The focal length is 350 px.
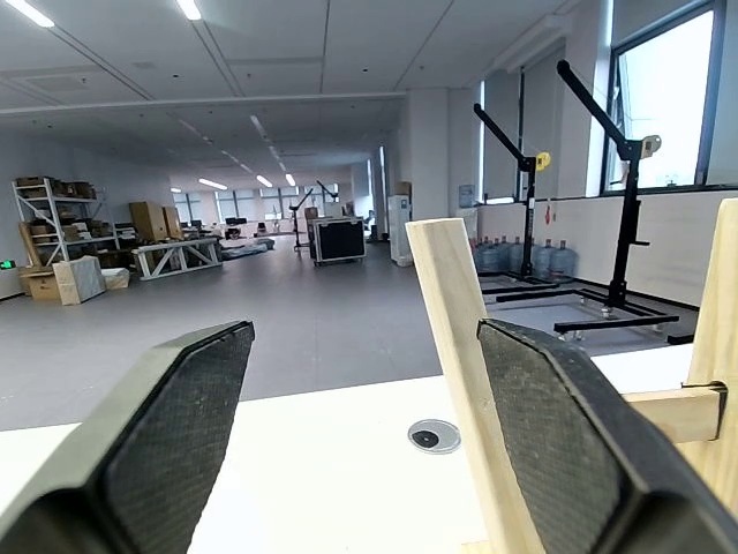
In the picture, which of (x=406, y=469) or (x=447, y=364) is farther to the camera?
(x=406, y=469)

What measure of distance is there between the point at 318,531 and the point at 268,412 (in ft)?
0.655

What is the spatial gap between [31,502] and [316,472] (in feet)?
1.121

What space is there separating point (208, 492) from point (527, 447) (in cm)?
7.0

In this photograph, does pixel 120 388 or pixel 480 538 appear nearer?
pixel 120 388

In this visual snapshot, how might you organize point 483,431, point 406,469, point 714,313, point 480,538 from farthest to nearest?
point 406,469, point 480,538, point 714,313, point 483,431

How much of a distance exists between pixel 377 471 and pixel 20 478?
387 millimetres

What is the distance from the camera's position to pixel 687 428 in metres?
0.174

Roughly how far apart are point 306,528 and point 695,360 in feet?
0.968

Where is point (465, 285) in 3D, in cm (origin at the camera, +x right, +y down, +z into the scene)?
(4.1, -0.7, 14.9)

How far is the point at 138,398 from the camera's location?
0.193ft

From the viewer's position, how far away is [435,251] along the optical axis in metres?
0.147

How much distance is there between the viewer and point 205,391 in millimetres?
75

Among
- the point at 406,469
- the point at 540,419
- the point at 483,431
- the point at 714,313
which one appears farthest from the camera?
the point at 406,469

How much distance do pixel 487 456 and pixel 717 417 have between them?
0.130 meters

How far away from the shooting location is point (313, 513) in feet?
0.998

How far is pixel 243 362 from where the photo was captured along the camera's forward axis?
9.4 centimetres

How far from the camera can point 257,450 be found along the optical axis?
389mm

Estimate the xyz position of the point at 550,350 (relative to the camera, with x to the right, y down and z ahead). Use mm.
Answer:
(36, 9, 69)

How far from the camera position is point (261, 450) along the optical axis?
0.389m

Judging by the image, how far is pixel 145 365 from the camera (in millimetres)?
67

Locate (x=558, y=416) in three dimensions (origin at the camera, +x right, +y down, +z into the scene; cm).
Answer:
(3.4, 2.0, 6.3)

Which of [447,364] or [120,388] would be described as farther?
[447,364]
